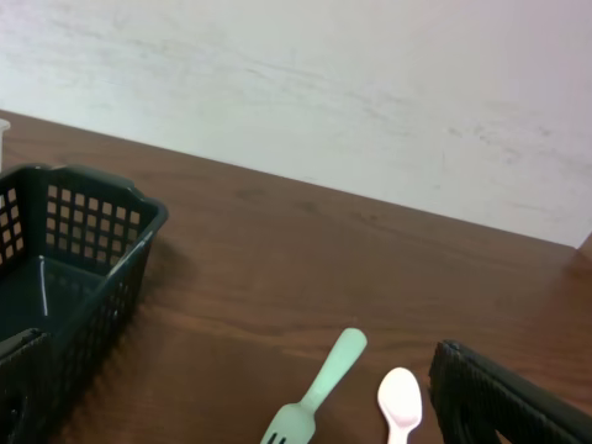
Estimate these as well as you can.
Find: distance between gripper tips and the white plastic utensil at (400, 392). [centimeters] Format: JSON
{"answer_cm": 26.6}
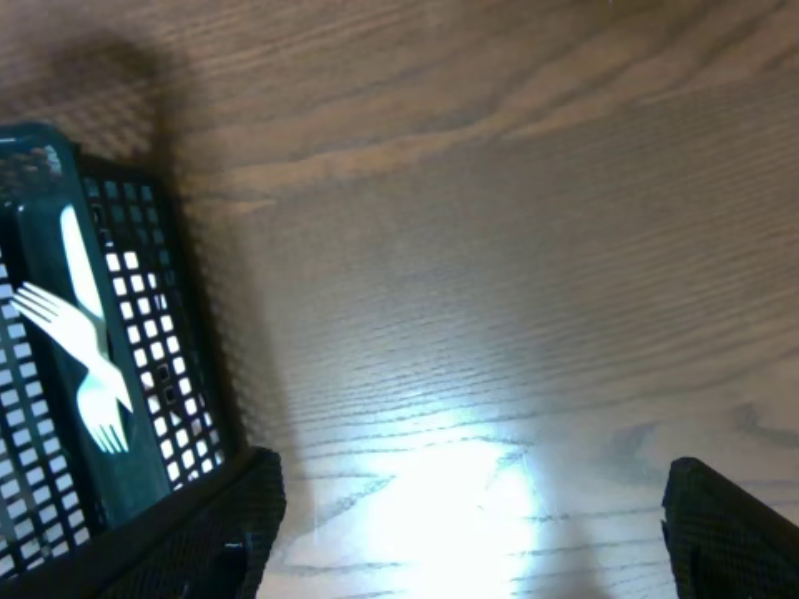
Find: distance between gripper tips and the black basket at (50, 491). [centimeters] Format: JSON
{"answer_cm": 35.2}
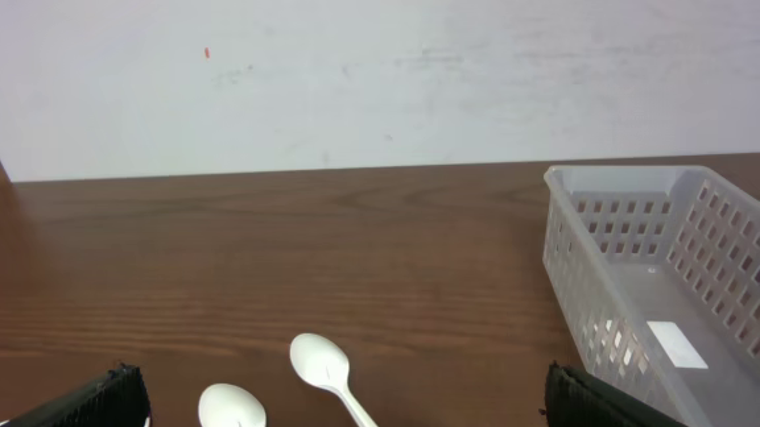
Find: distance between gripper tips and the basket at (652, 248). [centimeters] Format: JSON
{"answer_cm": 38.4}
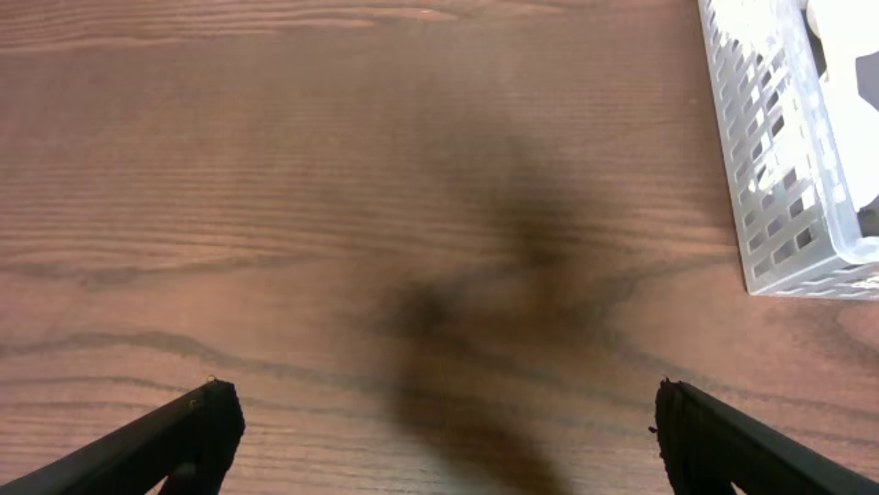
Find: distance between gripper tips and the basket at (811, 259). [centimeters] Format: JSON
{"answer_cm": 16.4}
